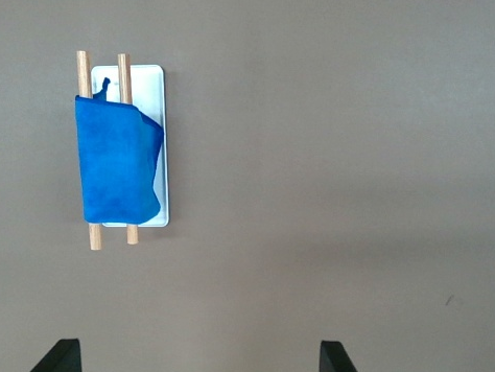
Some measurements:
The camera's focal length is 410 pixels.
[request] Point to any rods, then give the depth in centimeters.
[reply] (93,238), 51.4 centimetres
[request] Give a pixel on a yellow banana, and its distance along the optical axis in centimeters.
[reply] I don't see a yellow banana.
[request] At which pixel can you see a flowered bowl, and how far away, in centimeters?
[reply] There isn't a flowered bowl in this view.
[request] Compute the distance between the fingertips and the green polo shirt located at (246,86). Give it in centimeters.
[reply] I can't answer that: there isn't a green polo shirt in the photo.
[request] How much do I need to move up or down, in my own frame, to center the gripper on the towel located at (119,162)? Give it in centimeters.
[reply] up 9.4 centimetres
